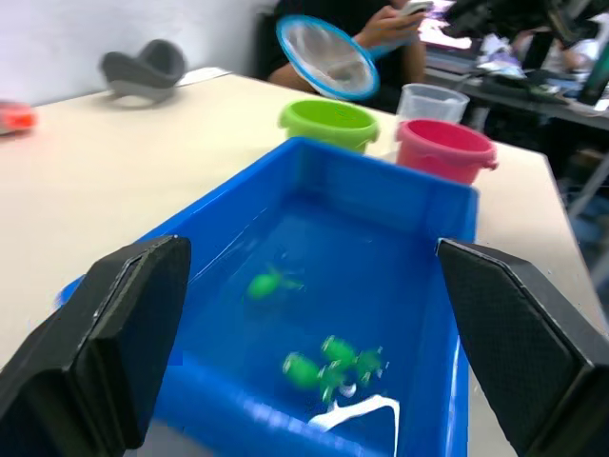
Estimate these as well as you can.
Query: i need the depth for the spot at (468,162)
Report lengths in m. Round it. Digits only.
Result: 0.41
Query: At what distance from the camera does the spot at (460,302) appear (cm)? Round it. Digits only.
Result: 9
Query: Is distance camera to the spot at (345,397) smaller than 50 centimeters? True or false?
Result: True
